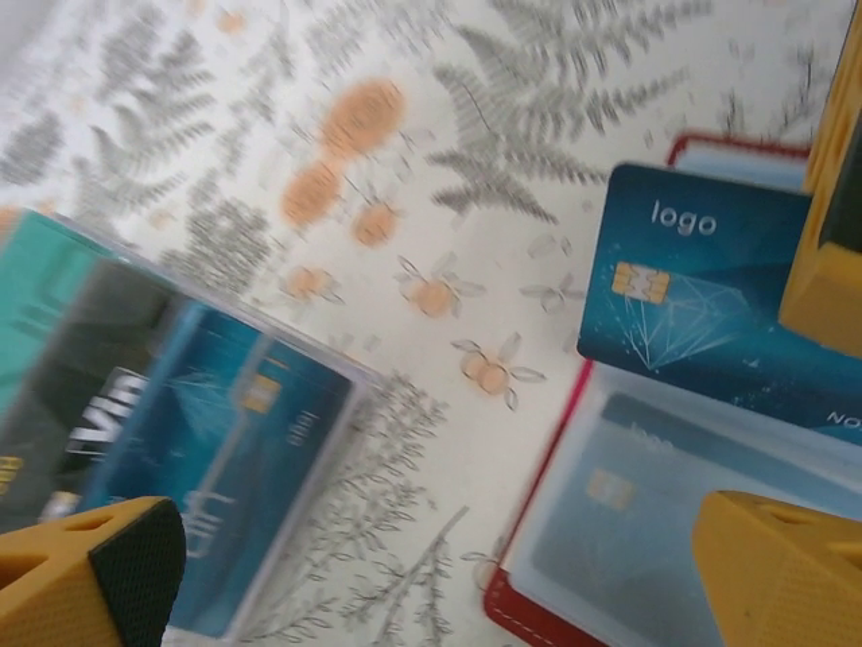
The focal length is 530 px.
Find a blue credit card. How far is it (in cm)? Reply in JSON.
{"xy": [229, 427], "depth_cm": 16.4}
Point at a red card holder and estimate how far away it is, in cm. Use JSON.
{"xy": [540, 627], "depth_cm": 14.0}
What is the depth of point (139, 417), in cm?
15.7
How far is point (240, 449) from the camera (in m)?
0.165
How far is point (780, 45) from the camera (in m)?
0.172
